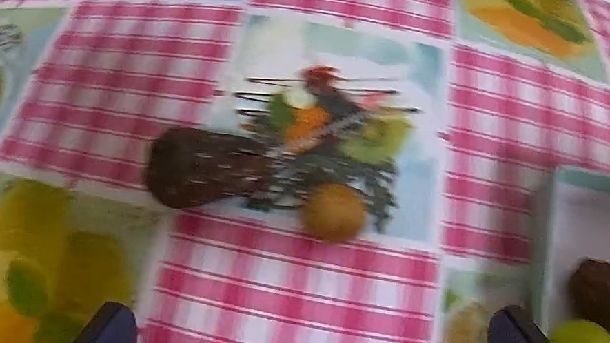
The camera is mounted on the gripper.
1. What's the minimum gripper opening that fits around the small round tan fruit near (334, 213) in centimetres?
2.8 cm
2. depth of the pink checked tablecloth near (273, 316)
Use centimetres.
17.5 cm
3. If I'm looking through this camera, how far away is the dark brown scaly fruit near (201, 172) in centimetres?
17.2 cm
